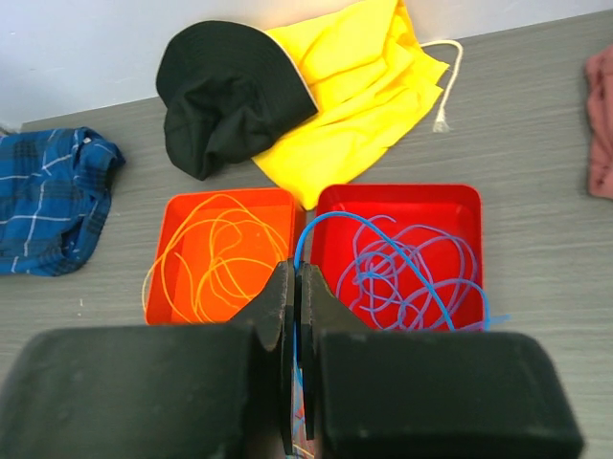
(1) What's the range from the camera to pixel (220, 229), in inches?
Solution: 21.0 in.
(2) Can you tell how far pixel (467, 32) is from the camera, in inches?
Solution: 20.9 in.
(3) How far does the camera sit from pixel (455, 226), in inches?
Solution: 17.8 in.
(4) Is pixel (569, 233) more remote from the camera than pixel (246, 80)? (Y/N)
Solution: N.
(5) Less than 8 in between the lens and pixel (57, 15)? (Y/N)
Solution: N.
